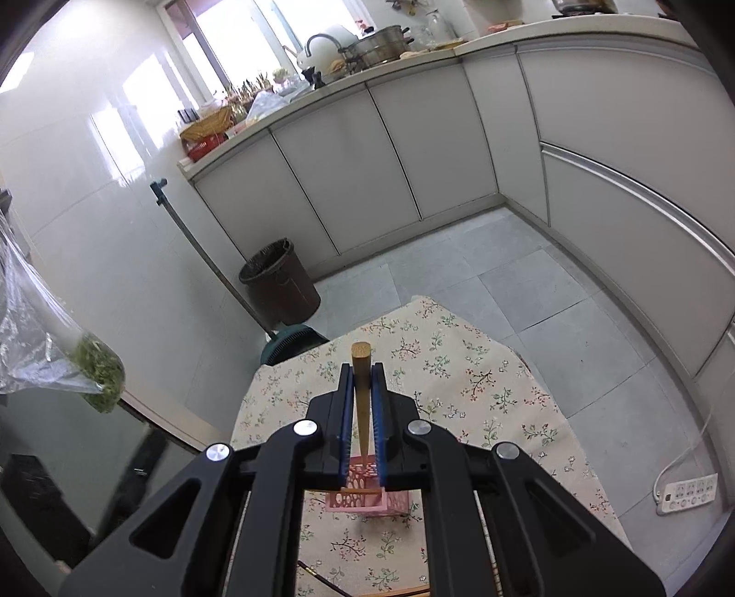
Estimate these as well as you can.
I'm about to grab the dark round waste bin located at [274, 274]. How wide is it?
23.4cm

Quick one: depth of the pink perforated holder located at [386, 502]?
25.6cm

